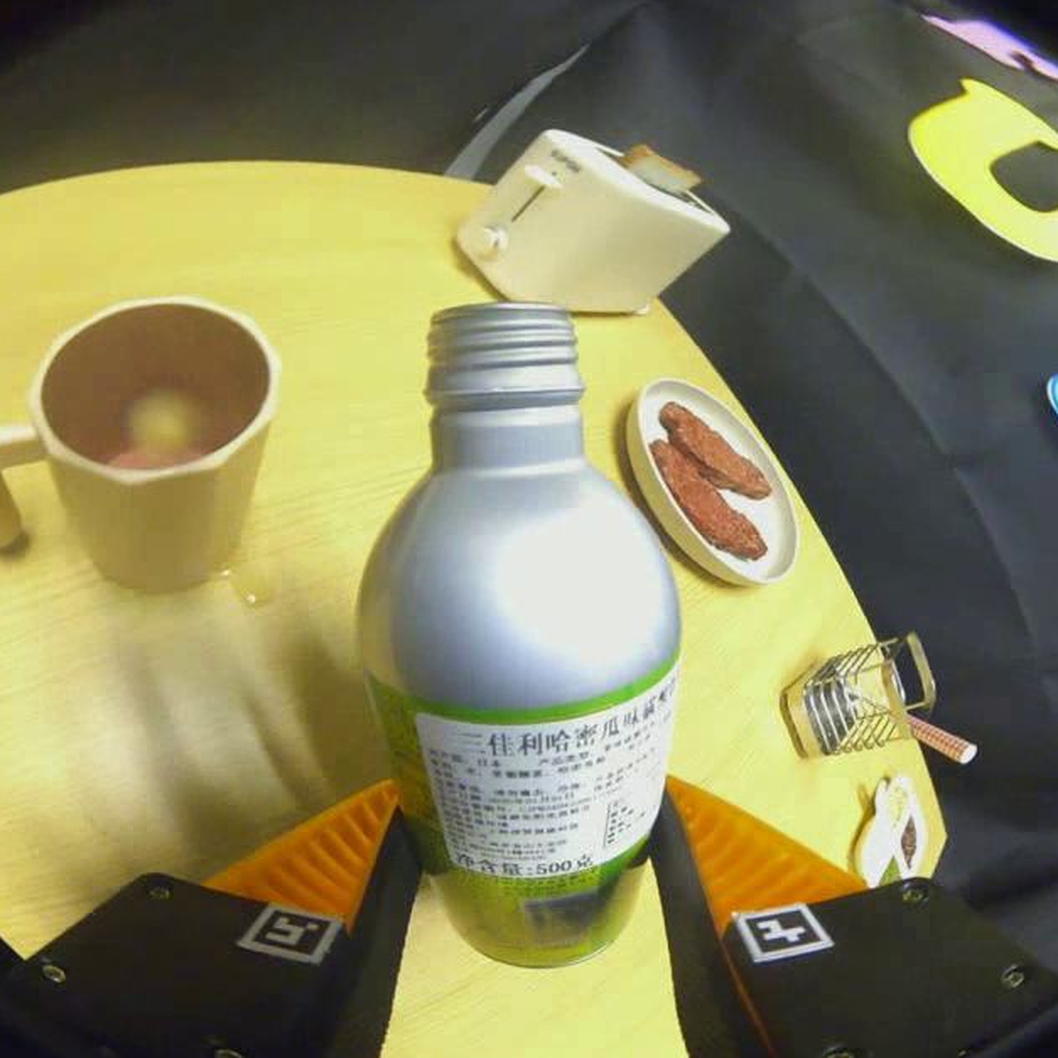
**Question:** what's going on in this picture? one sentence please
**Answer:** a gripper with orange fingers is holding a silver and green bottle over a round wooden table with a mug, a toaster, a plate of food and a small wire basket on it.

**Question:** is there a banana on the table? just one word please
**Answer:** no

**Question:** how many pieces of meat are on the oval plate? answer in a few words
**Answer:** two pieces

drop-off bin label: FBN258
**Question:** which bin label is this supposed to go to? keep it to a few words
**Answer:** bin FBN258

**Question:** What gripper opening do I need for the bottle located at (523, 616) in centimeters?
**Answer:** 5.5 cm

